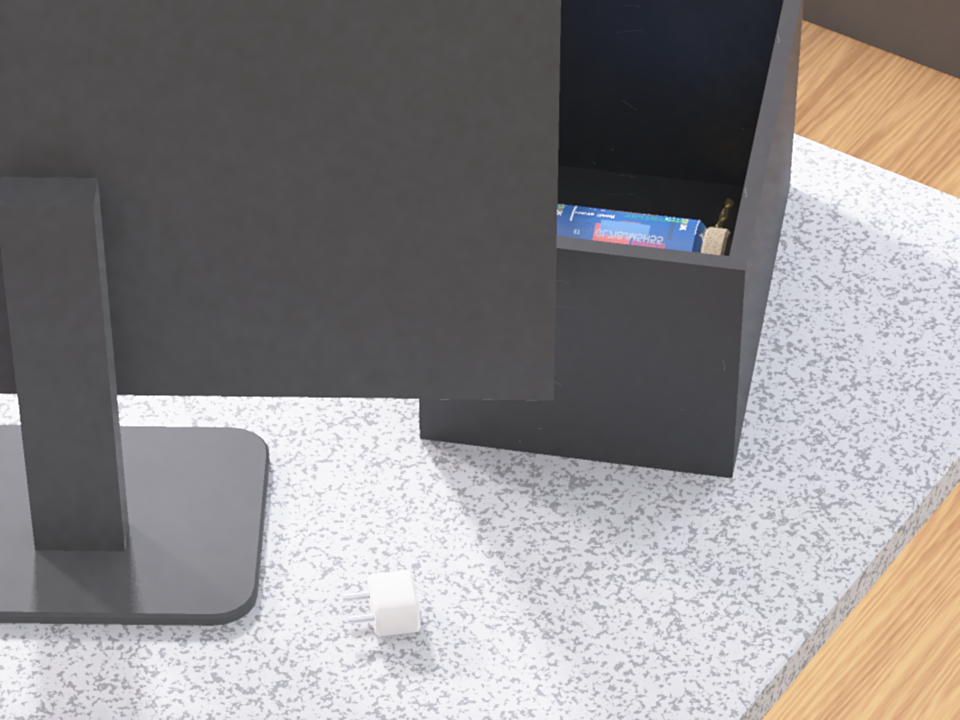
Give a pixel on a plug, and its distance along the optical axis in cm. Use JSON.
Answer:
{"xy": [389, 603], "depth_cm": 214.1}

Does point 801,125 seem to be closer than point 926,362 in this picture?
No

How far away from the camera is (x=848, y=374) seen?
91.84 inches

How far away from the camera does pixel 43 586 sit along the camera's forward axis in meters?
2.173

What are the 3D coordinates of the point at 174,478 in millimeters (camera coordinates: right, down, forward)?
(-190, 74, 2244)

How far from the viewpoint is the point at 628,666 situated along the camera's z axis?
2137 mm

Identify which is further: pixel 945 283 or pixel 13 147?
pixel 945 283

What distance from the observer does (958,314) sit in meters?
2.378

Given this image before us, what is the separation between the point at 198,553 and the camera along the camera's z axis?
219.4 cm

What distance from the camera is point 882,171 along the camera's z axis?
98.10 inches

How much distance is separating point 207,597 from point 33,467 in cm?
13.0

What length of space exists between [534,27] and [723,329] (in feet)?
0.968

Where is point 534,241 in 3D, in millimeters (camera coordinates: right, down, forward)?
(31, -68, 2063)

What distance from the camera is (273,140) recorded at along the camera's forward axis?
6.622 ft

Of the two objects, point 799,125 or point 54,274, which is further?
point 799,125

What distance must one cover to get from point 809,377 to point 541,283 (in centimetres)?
30.9

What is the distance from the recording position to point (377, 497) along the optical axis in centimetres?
224.6

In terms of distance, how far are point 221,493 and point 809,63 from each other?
1.766 metres
